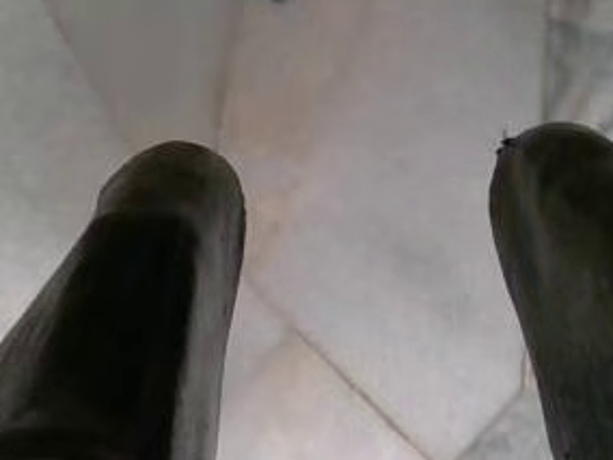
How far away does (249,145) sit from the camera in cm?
65.6

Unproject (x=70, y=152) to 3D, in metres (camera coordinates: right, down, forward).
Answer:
(-0.172, -0.057, 0.635)

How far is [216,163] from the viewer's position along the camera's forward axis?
0.095 meters

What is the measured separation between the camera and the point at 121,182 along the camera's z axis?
86mm

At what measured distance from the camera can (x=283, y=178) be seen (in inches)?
25.89

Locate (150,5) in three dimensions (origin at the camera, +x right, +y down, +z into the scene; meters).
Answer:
(-0.115, -0.166, 0.645)

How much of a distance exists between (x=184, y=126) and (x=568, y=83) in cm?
30.0

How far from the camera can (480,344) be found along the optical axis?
67.1cm

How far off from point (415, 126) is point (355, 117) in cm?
4.7

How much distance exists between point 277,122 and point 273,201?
2.39 inches

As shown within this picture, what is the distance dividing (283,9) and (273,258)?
18.8 centimetres

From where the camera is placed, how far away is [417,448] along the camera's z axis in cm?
66.9

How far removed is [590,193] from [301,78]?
0.594 metres

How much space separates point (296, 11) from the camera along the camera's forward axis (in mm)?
663

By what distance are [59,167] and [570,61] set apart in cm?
39.9

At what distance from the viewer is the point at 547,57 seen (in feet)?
2.221

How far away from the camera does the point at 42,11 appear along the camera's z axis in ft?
2.078

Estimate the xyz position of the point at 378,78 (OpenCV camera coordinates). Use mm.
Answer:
(56, -116, 668)
